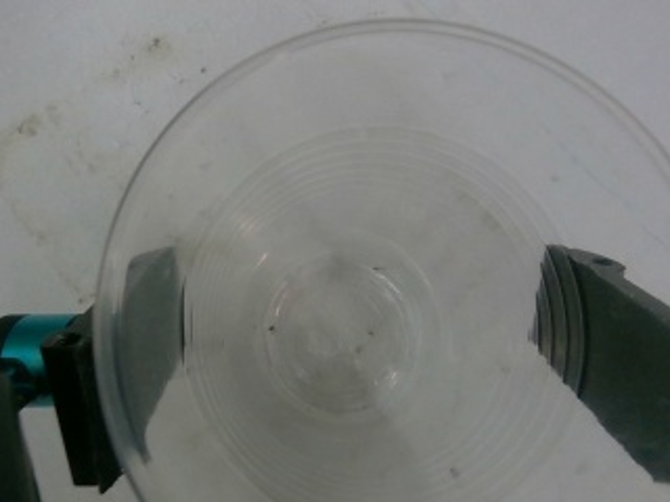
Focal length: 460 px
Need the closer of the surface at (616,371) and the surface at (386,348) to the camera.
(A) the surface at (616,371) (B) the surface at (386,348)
A

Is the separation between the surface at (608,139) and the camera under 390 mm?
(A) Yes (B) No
A

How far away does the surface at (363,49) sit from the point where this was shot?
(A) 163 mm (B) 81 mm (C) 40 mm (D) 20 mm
A

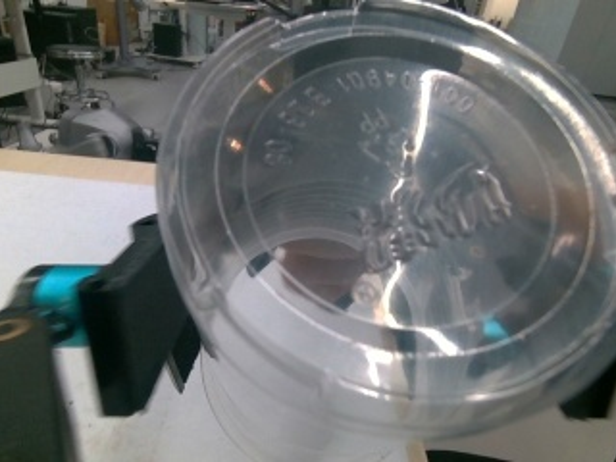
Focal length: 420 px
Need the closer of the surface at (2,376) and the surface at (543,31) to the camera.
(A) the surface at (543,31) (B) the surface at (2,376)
B

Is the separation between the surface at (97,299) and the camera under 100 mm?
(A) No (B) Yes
B

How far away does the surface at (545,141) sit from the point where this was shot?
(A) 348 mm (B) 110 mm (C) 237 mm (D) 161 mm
B

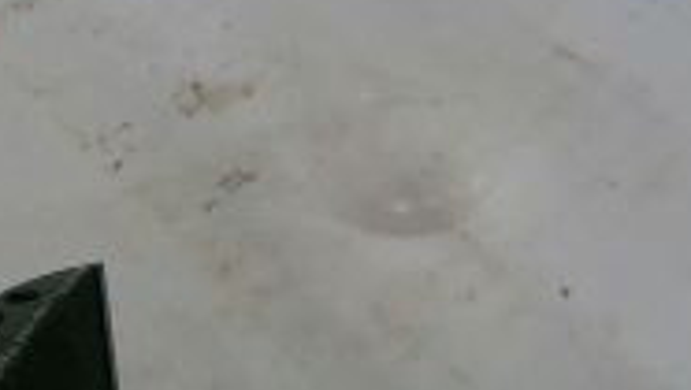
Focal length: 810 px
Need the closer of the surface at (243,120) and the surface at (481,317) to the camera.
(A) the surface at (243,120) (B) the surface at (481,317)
B

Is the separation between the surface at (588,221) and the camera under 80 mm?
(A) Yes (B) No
B

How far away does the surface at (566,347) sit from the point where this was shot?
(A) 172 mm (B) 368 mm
A

